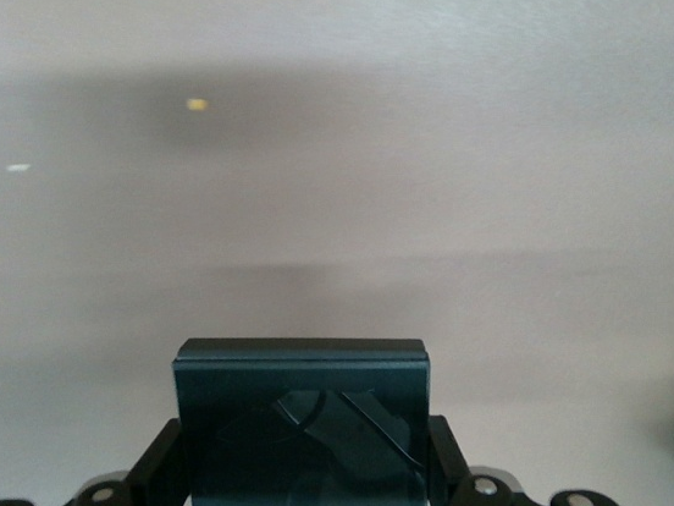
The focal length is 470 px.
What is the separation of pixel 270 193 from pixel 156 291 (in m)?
0.075

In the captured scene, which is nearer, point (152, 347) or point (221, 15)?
point (221, 15)

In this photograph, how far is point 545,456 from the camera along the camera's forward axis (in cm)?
26.9

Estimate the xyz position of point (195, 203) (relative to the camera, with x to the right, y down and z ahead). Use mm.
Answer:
(-63, -22, 210)

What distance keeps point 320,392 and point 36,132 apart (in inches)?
6.45

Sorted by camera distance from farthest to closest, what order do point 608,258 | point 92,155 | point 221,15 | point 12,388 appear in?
1. point 12,388
2. point 608,258
3. point 92,155
4. point 221,15

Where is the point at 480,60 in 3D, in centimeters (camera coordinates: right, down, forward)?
(5.7, -7.7, 18.9)

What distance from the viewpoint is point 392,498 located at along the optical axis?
0.467ft

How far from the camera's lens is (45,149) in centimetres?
20.1

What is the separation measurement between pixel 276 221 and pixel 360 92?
0.067 m

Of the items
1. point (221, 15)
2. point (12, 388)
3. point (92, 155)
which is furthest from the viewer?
point (12, 388)

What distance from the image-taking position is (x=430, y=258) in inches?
8.73

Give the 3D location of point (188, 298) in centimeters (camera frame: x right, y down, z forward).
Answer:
(-7.2, 2.2, 22.8)

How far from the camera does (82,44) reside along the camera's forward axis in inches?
7.29

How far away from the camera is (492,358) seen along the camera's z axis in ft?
0.798

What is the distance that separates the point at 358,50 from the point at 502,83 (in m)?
0.060

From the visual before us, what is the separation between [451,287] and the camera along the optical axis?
22.7cm

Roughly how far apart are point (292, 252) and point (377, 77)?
0.085 meters

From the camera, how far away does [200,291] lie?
22.7 centimetres

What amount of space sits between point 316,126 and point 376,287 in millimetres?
80

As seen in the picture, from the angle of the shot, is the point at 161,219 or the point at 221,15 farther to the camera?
the point at 161,219

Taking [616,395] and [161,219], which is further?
[616,395]

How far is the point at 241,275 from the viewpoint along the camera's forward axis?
0.224 m
